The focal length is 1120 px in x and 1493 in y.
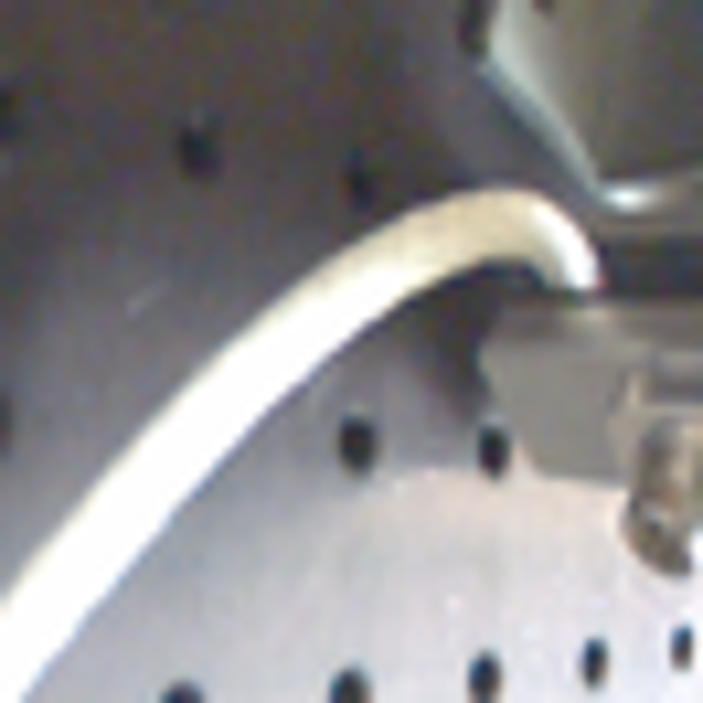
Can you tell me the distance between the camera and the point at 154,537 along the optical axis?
12.3 cm

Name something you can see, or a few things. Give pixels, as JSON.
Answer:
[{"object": "cable", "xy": [111, 516]}]

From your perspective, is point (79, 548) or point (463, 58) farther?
point (463, 58)

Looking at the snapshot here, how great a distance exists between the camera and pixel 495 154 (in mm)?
158

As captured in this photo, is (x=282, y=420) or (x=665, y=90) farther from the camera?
(x=665, y=90)

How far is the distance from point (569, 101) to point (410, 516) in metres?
0.053

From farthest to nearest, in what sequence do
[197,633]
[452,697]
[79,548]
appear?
1. [452,697]
2. [197,633]
3. [79,548]

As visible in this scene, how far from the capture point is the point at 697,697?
0.188 metres

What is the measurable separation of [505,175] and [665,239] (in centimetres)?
3.3

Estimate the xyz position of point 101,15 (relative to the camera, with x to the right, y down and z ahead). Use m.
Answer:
(-0.028, -0.028, 0.120)

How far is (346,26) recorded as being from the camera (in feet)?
0.463

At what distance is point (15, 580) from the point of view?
0.341 ft

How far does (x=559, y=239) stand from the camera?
13.3 cm

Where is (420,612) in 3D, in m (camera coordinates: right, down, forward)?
(0.009, 0.026, 0.147)

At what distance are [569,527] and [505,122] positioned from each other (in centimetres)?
4.6

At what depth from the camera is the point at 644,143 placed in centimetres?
16.2

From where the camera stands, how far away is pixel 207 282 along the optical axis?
128 mm
